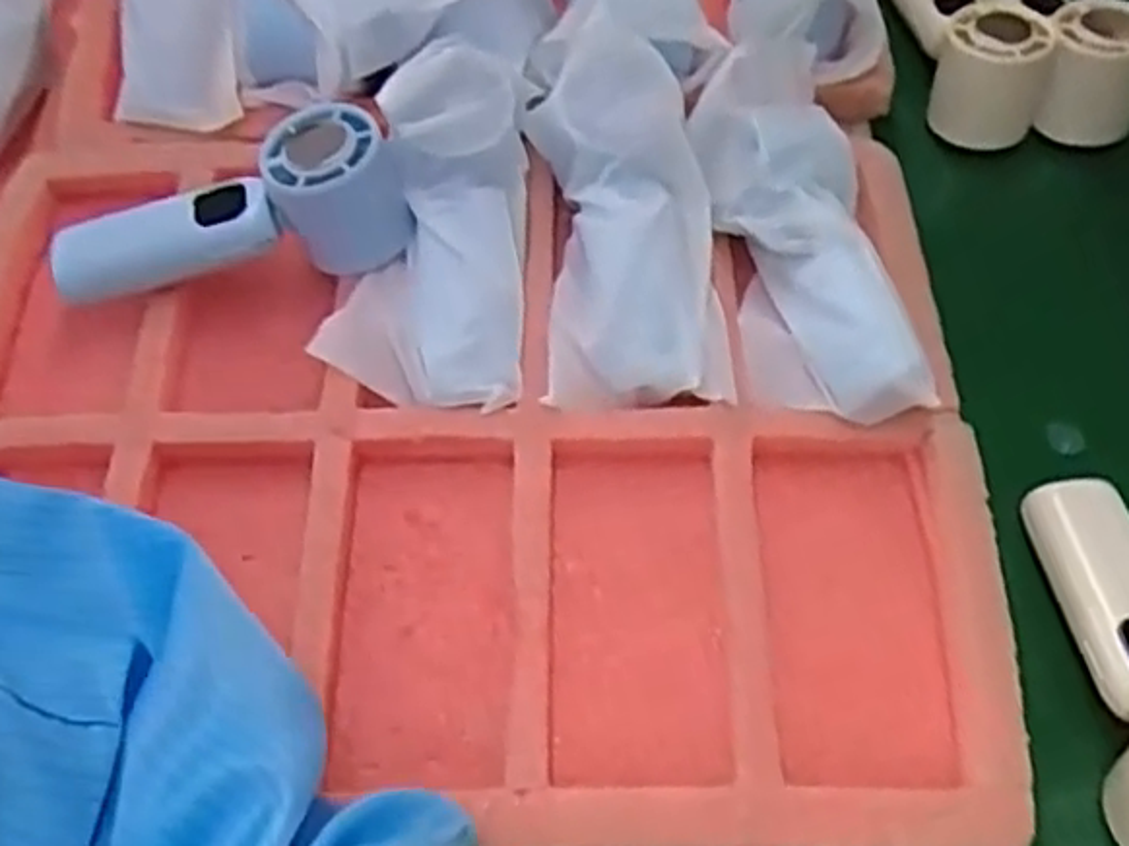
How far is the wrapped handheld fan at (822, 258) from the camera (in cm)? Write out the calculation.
Edges: (737, 43), (871, 424)
Actual size ≈ 17.8 cm
Apparent size = √((871 − 737)² + (424 − 43)²) = 404 px
Focal length ≈ 1120 px
Distance = focal length × actual size / apparent size = 1120 × 17.8 / 404 = 49.3 cm
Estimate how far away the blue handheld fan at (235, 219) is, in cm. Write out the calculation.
Edges: (50, 247), (410, 208)
Actual size ≈ 16.2 cm
Apparent size = √((410 − 50)² + (247 − 208)²) = 362 px
Distance = focal length × actual size / apparent size = 1120 × 16.2 / 362 = 50.1 cm
